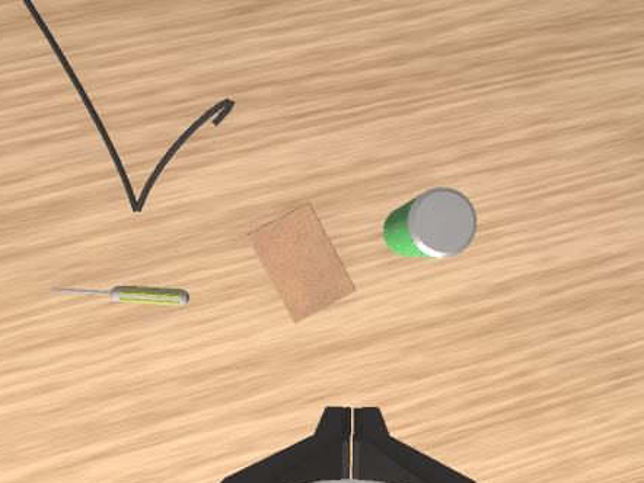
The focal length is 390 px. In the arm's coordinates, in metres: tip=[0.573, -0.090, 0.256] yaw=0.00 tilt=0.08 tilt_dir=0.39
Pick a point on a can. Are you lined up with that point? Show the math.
Can: pixel (432, 225)
Spot straight below the gripper: (333, 307)
Gap right in the picture: about 0.068 m
Gap up in the picture: about 0.081 m
Picture right, in the arm's axes = (cos(yaw), sin(yaw)) = (cos(0.00), sin(0.00)) = (1.000, 0.000)
Picture up, in the arm's axes = (-sin(yaw), cos(yaw)) = (0.000, 1.000)
Move = gap right * picture right + gap up * picture up = 0.068 * (1.000, 0.000) + 0.081 * (0.000, 1.000) = (0.068, 0.081) m
Goal = tip + move = (0.573, -0.090) + (0.068, 0.081) = (0.641, -0.009) m
Length of the move = sqrt(0.068^2 + 0.081^2) = 0.106 m
Lined up (within 0.02 m)? 0.106 >= 0.02, so no
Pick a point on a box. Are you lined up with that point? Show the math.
Box: pixel (300, 263)
Spot straight below the gripper: (333, 307)
Gap right in the picture: about -0.031 m
Gap up in the picture: about 0.049 m
Picture right, in the arm's axes = (cos(yaw), sin(yaw)) = (cos(0.00), sin(0.00)) = (1.000, 0.000)
Picture up, in the arm's axes = (-sin(yaw), cos(yaw)) = (0.000, 1.000)
Move = gap right * picture right + gap up * picture up = -0.031 * (1.000, 0.000) + 0.049 * (0.000, 1.000) = (-0.031, 0.049) m
Goal = tip + move = (0.573, -0.090) + (-0.031, 0.049) = (0.542, -0.041) m
Length of the move = sqrt((-0.031)^2 + 0.049^2) = 0.058 m
Lined up (within 0.02 m)? 0.058 >= 0.02, so no
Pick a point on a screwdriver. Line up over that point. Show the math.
Screwdriver: pixel (140, 295)
Spot straight below the gripper: (333, 307)
Gap right in the picture: about -0.188 m
Gap up in the picture: about 0.013 m
Picture right, in the arm's axes = (cos(yaw), sin(yaw)) = (cos(0.00), sin(0.00)) = (1.000, 0.000)
Picture up, in the arm's axes = (-sin(yaw), cos(yaw)) = (0.000, 1.000)
Move = gap right * picture right + gap up * picture up = -0.188 * (1.000, 0.000) + 0.013 * (0.000, 1.000) = (-0.188, 0.013) m
Goal = tip + move = (0.573, -0.090) + (-0.188, 0.013) = (0.385, -0.077) m
Length of the move = sqrt((-0.188)^2 + 0.013^2) = 0.188 m
Lined up to begin with (within 0.02 m)? 0.188 >= 0.02, so no
